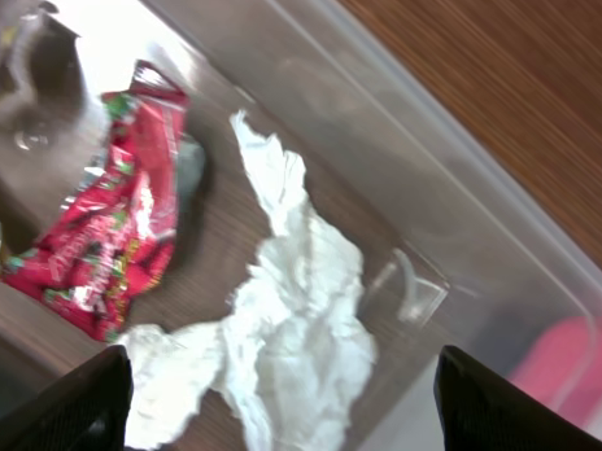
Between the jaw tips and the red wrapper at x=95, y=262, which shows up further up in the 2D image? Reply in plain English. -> In the 2D image, the red wrapper at x=95, y=262 appears further up.
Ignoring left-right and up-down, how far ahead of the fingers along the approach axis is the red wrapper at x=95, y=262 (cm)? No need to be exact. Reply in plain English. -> In the pointing direction, the distance still to close between the jaws and the red wrapper at x=95, y=262 is 9 centimetres.
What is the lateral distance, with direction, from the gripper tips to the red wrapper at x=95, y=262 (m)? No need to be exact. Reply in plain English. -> The left/right displacement of the red wrapper at x=95, y=262 relative to the tool tip is 0.08 metres left.
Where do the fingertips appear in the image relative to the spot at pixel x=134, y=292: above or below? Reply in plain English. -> The fingertips appear below the spot at pixel x=134, y=292 in the image.
